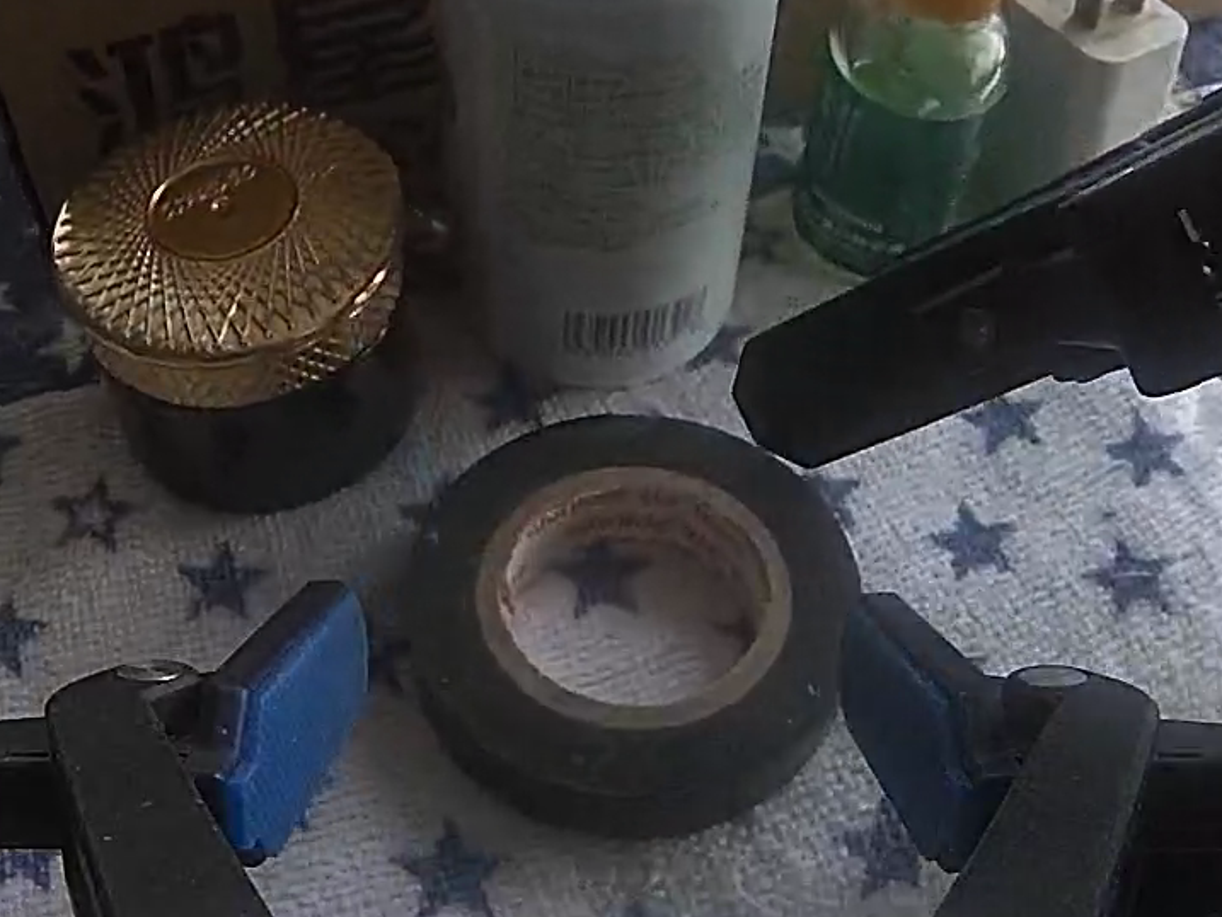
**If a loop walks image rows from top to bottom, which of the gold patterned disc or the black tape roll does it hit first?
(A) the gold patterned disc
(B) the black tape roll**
(A) the gold patterned disc

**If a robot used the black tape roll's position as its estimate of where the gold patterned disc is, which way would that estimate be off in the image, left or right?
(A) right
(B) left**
(A) right

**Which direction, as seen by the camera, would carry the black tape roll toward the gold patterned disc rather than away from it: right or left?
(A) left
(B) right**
(A) left

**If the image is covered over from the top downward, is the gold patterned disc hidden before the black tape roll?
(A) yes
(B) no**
(A) yes

